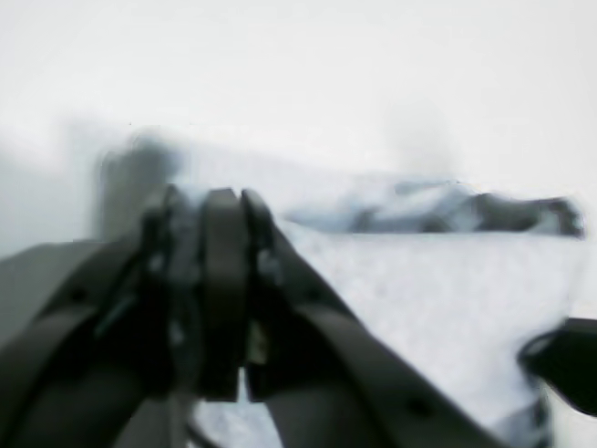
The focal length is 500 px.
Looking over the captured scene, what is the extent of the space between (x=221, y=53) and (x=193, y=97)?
0.020 metres

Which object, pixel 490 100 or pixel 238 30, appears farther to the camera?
pixel 490 100

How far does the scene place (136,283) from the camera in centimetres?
8.3

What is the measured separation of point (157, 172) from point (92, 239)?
0.031 m

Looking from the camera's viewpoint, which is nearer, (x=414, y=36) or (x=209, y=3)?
(x=209, y=3)

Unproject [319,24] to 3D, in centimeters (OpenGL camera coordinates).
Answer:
(0.7, 8.0, -20.4)

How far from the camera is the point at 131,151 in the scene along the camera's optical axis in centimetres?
15.6

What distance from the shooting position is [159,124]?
162mm

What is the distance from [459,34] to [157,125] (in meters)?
0.165

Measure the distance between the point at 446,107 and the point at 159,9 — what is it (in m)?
0.143

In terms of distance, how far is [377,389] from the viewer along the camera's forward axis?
67 millimetres

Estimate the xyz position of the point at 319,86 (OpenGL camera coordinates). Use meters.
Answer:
(0.007, 0.055, -0.203)

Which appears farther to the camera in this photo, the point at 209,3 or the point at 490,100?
the point at 490,100

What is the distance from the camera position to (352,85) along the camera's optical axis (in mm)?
213

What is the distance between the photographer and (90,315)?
0.239 feet

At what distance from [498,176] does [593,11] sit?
146 millimetres

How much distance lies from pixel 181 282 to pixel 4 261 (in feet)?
0.247

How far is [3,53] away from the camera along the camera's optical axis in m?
0.132

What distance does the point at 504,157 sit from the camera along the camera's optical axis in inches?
10.76

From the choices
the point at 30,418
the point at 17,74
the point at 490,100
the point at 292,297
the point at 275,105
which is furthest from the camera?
the point at 490,100

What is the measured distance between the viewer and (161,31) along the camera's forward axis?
0.163 metres

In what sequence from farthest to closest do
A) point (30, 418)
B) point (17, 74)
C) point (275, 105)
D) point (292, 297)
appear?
point (275, 105)
point (17, 74)
point (292, 297)
point (30, 418)

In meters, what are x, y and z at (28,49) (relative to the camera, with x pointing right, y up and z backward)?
(-0.080, 0.053, -0.136)
